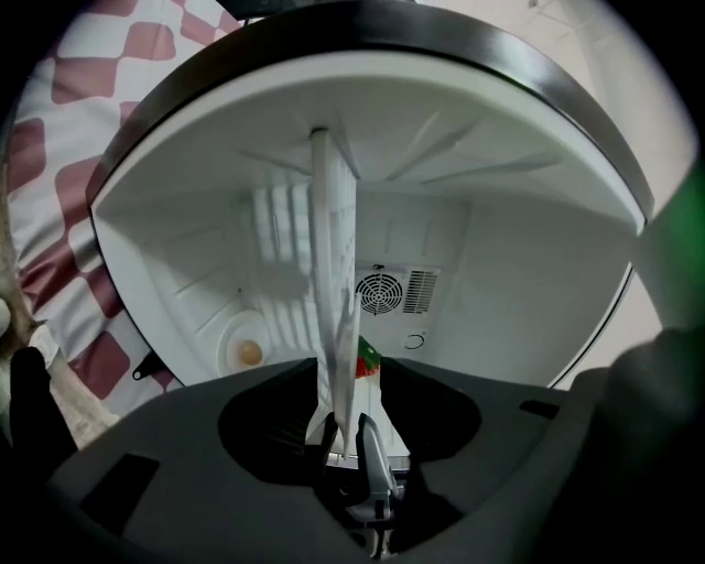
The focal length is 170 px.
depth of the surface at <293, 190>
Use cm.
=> 21.8 centimeters
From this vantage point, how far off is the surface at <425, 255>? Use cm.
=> 24.5 centimeters
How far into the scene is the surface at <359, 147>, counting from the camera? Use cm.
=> 6.8 centimeters
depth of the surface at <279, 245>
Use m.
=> 0.260 meters
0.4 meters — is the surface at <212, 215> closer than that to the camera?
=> yes
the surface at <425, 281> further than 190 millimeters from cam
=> yes
